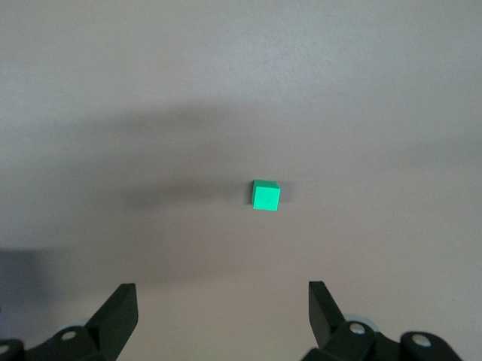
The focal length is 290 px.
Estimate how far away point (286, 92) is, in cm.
41.5
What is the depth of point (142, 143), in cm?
42.7
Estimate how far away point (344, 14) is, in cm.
38.6
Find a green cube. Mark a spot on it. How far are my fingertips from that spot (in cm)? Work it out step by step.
Where the fingertips would meet: at (223, 287), depth ≈ 16.4 cm
Green cube: at (266, 191), depth ≈ 42.4 cm
Forward = object depth - fingertip depth = 42.4 - 16.4 = 26.0 cm
Right of the fingertips ≈ 4.6 cm
Down from the fingertips ≈ -4.6 cm
Straight-line distance = √(forward² + right² + down²) = √(26.0² + 4.6² + (-4.6)²) = 26.8 cm
